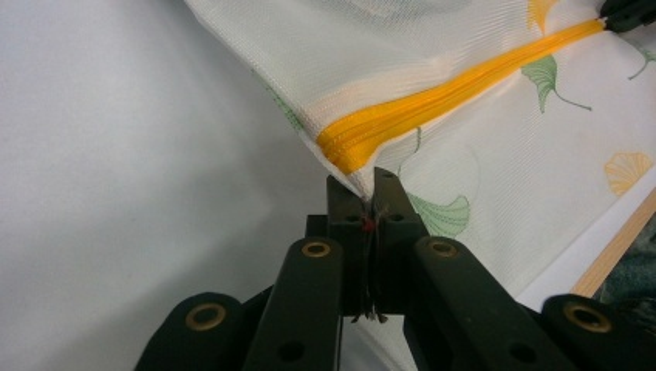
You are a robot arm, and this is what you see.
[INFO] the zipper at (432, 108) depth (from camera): 17 centimeters
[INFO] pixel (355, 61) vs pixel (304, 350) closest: pixel (304, 350)
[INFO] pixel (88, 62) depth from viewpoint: 13 centimeters
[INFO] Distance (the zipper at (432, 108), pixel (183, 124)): 12 centimeters
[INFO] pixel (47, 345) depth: 10 centimeters
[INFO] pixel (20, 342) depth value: 9 centimeters
